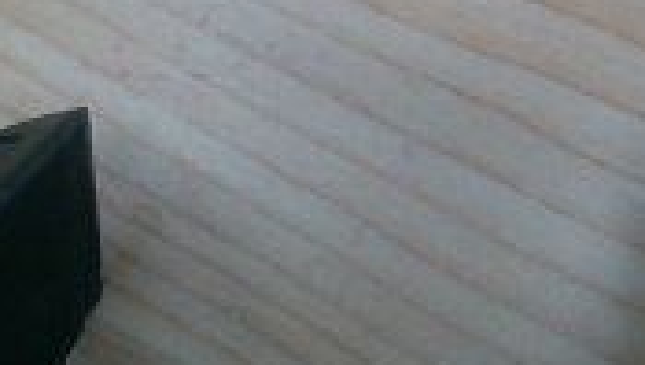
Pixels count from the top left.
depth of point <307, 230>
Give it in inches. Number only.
4.3
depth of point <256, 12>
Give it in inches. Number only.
4.8
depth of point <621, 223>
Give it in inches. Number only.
4.3
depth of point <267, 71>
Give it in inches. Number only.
4.7
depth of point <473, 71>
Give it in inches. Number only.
4.7
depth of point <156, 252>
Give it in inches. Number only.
4.2
